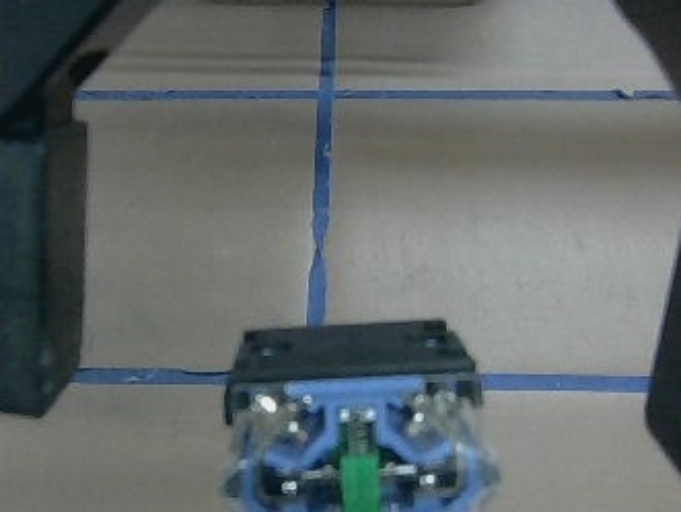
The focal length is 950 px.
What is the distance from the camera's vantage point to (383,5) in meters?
0.721

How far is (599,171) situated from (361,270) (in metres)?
0.169

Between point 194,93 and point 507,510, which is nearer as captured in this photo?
point 507,510

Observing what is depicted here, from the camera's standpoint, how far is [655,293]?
524 mm

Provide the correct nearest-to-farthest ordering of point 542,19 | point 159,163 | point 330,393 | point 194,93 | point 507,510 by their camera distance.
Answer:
point 330,393, point 507,510, point 159,163, point 194,93, point 542,19

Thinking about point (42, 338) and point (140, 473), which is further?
point (140, 473)

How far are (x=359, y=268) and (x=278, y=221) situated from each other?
0.060 meters

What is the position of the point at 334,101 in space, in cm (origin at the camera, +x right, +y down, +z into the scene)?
(-0.4, -10.3, 63.9)

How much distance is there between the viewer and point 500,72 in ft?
2.170

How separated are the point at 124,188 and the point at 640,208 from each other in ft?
1.012

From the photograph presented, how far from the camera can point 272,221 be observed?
1.836 ft

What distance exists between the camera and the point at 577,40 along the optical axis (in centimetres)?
68.9

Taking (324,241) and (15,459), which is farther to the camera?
(324,241)

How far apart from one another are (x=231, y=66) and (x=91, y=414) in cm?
29.6

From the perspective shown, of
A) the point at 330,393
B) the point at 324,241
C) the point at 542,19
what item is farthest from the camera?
the point at 542,19

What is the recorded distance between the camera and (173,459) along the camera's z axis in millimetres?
447

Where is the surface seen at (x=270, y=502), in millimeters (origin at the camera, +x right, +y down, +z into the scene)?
(-9, 32, 124)

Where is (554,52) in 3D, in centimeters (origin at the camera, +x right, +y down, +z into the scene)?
(14.9, -14.2, 67.9)

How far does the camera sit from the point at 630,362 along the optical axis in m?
0.491

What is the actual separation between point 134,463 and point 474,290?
0.204 m

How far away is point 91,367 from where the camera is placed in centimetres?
48.4

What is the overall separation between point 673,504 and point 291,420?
1.186ft

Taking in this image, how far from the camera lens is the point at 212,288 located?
0.523m
